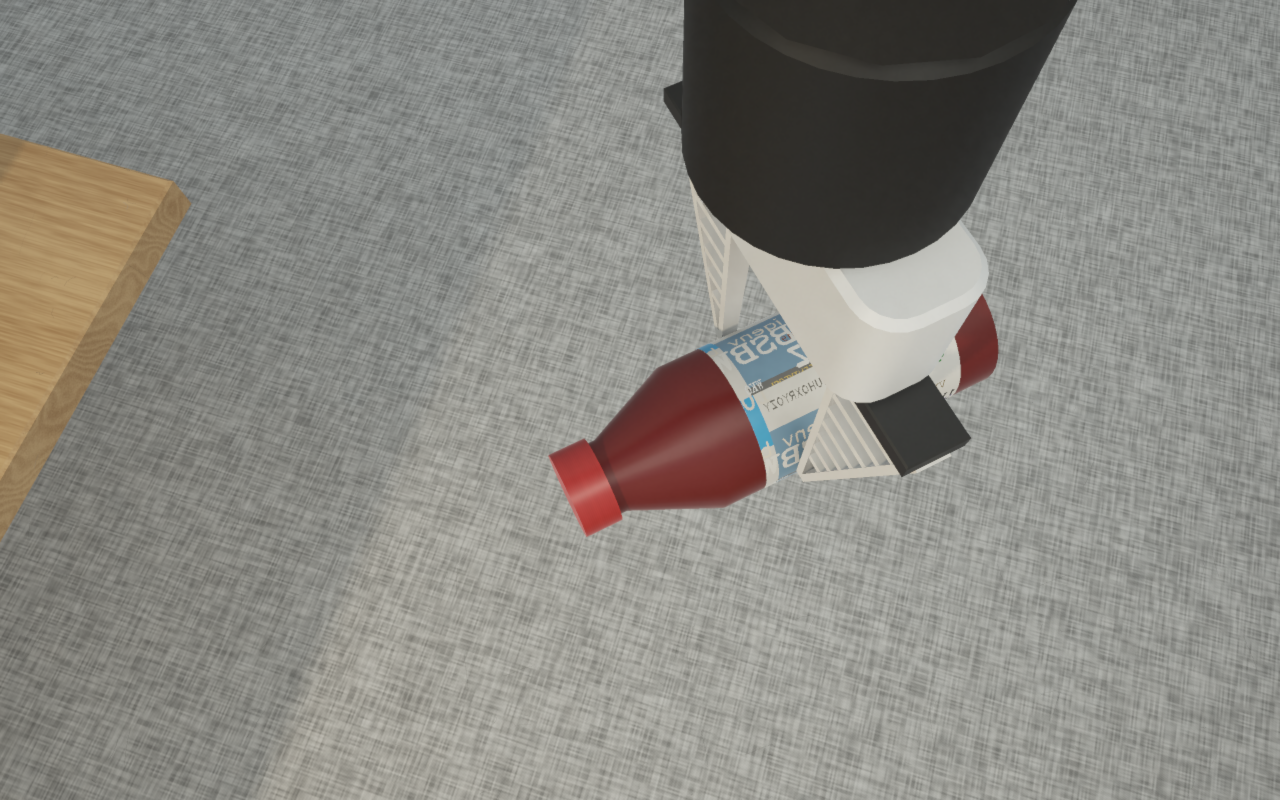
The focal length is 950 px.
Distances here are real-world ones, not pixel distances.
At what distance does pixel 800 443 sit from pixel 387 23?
52.67 inches

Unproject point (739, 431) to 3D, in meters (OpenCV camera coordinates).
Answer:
(0.031, 0.010, 0.296)

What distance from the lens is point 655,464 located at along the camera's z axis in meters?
0.299

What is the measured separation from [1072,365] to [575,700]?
0.750 metres

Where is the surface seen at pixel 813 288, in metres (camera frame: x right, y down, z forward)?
(0.036, -0.023, 0.196)

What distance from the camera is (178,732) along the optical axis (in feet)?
3.473

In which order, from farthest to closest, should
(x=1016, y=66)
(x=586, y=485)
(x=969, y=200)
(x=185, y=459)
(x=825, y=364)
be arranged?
1. (x=185, y=459)
2. (x=586, y=485)
3. (x=825, y=364)
4. (x=969, y=200)
5. (x=1016, y=66)

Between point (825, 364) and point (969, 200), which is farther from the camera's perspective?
point (825, 364)

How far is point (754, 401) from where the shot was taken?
0.297 meters

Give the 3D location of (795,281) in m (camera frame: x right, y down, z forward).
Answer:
(0.034, -0.026, 0.204)

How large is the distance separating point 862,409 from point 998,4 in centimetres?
11.1

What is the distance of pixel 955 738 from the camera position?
1.050 metres

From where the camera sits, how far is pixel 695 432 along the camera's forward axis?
0.966 ft

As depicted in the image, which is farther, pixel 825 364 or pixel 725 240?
pixel 725 240

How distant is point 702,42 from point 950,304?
0.070 m

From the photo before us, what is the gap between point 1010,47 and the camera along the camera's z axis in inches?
5.27

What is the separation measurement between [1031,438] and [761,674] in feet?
1.475

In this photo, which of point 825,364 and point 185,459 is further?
point 185,459

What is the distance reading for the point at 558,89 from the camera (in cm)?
138.0

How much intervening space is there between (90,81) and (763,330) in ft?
4.741

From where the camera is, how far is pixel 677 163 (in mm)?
1331

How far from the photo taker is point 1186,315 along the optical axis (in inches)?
48.74

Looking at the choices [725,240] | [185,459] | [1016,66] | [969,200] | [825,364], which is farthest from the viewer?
[185,459]
